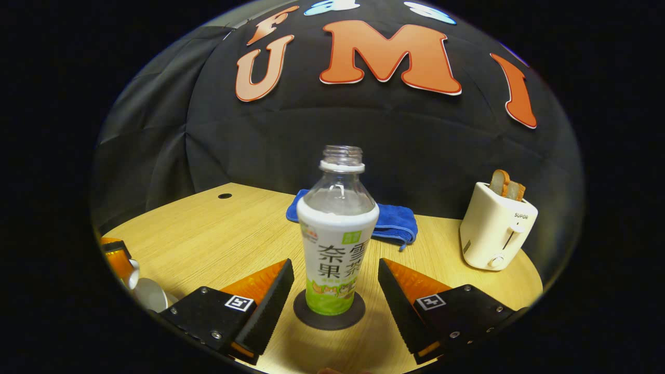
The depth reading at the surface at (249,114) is four hundred thirty-eight millimetres.
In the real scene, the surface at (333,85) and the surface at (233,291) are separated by four hundred fifty-eight millimetres, point to point.
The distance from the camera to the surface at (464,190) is three hundred thirty-six millimetres.
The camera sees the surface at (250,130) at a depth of four hundred sixty-four millimetres.
